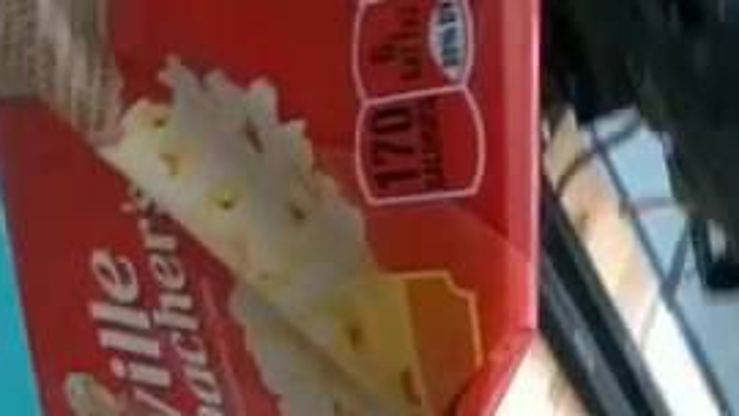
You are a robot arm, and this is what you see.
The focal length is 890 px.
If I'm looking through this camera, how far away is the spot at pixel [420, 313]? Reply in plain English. 99mm from the camera.
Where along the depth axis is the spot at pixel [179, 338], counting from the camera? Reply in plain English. Its depth is about 121mm.
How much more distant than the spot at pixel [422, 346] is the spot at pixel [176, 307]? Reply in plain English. My estimate is 21mm.
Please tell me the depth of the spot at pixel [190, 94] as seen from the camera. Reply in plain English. It's roughly 114mm from the lens.
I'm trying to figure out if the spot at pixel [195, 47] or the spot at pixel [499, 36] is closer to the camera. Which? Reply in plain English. That would be the spot at pixel [499, 36].
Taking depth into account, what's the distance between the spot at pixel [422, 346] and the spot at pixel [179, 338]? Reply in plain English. Straight line: 39mm.
